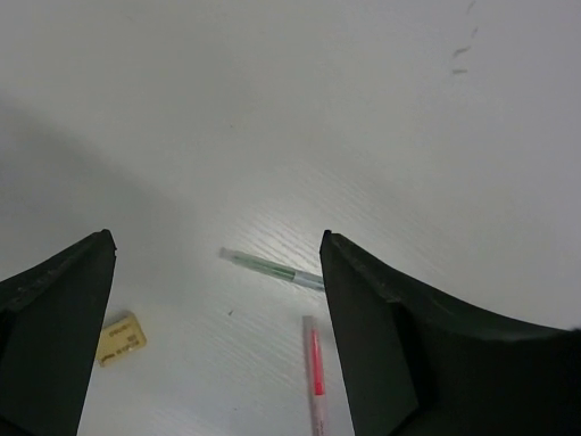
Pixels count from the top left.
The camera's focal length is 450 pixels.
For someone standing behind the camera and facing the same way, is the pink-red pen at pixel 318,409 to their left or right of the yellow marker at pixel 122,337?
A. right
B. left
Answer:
A. right
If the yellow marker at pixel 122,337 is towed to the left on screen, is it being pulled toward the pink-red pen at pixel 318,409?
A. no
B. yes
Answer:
A. no
